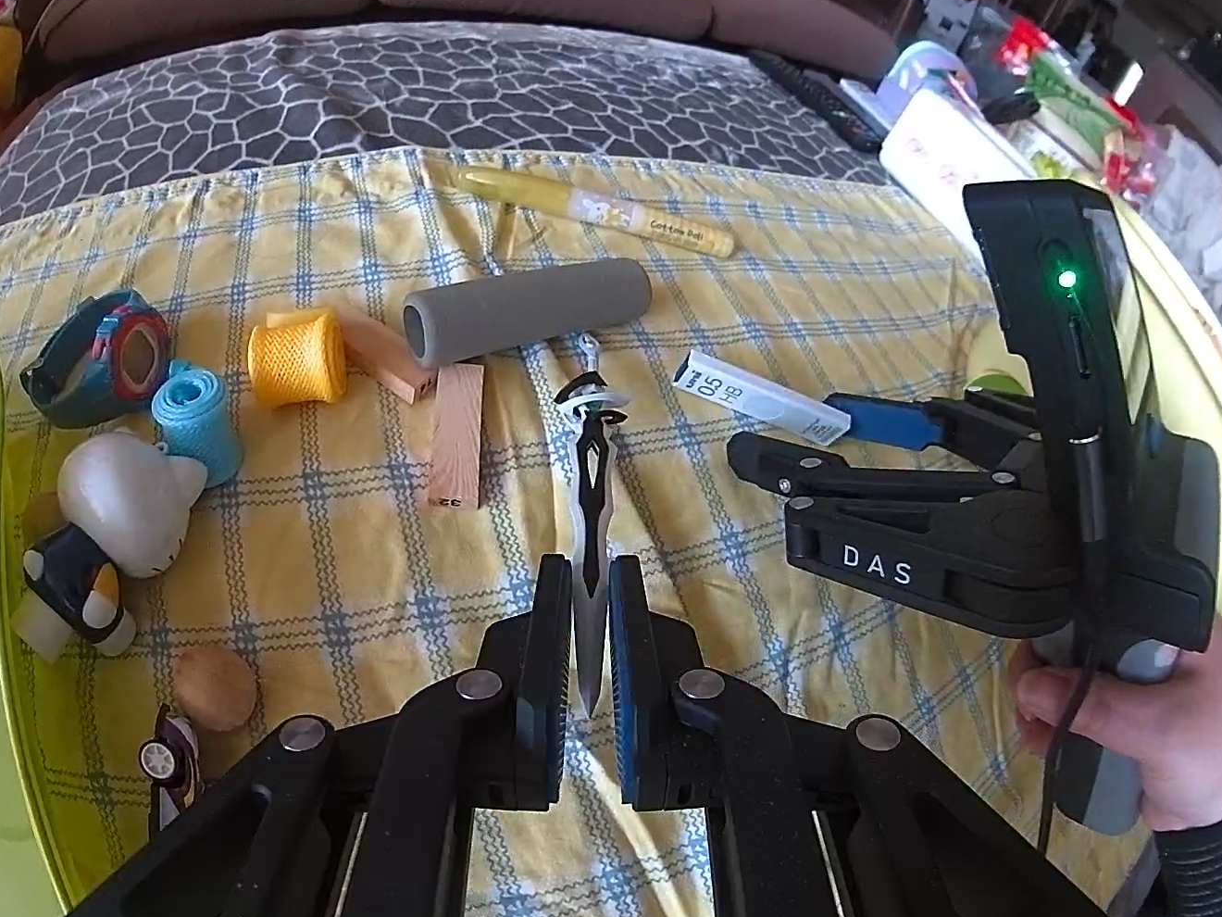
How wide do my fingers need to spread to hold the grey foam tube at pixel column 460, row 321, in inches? Approximately 1 in.
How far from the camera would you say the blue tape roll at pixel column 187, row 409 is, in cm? Approximately 14 cm.
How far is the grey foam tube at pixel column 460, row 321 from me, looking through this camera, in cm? Approximately 18 cm.
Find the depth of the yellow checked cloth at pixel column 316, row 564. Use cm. Approximately 16 cm.
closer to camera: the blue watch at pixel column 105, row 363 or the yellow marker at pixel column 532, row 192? The blue watch.
